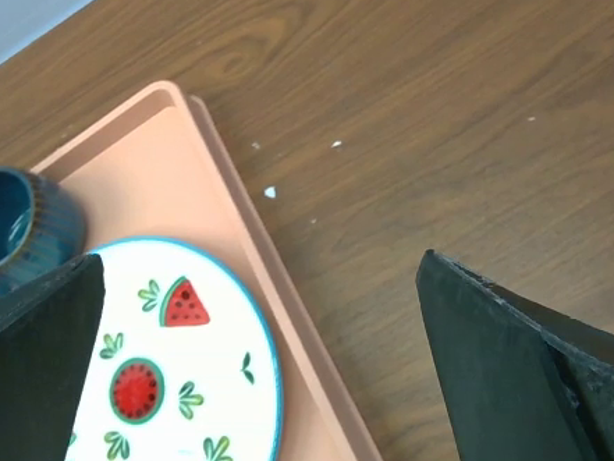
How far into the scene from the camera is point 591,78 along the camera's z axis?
34.2 cm

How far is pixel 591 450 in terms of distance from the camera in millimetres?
76

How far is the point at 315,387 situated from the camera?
11.85 inches

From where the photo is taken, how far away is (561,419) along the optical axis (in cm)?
8.3

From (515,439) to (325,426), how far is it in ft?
0.750

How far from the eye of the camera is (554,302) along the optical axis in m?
0.315

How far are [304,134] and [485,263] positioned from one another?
0.490 ft

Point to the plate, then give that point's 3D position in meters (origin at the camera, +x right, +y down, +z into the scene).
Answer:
(156,401), at (-0.093, 0.106, 0.338)

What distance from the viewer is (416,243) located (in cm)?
34.5

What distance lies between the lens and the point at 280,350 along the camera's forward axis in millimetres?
325

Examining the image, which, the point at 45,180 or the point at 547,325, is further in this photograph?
the point at 45,180

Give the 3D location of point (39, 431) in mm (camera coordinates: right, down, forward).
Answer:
(-53, 40, 106)

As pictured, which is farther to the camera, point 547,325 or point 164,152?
point 164,152

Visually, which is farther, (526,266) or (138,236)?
(138,236)

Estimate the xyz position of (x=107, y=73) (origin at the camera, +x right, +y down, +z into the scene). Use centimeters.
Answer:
(-17.4, -13.8, 46.0)

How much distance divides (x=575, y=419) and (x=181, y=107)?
1.132 feet

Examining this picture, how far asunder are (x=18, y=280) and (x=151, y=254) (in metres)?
0.092

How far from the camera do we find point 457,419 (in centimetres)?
12.7

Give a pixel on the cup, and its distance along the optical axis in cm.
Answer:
[3,226], 38.2 cm
